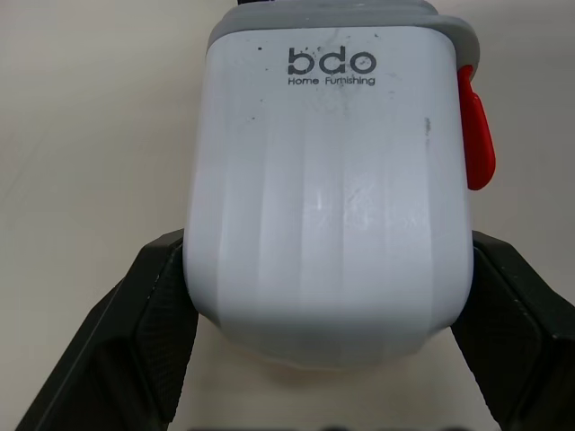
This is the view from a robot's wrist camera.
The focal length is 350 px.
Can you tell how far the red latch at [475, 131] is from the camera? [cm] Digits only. 8.2
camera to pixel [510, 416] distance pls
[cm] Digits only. 6.6
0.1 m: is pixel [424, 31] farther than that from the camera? no
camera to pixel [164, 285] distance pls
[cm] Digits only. 6.9
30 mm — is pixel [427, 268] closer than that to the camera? no
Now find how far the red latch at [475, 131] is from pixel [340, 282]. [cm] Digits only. 5.0
